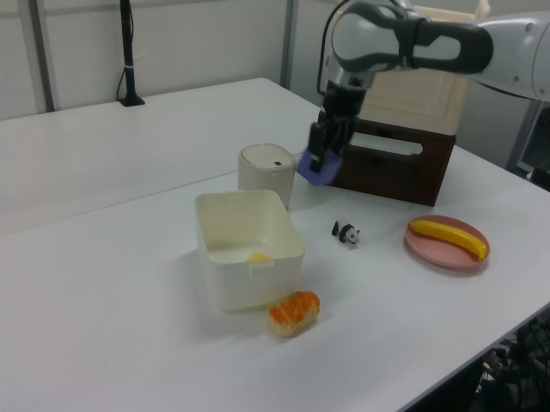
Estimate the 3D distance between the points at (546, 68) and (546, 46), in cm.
2.5
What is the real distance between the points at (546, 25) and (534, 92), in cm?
7.9
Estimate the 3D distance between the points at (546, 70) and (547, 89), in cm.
2.5
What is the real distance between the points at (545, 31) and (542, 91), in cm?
7.1
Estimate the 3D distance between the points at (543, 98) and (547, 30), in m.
0.08
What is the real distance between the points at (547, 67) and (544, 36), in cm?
3.8
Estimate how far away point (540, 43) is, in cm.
62.4
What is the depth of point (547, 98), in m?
0.65
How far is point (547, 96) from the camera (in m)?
0.65
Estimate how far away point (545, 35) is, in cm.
62.3
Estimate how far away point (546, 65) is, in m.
0.62
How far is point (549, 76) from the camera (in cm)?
62.3
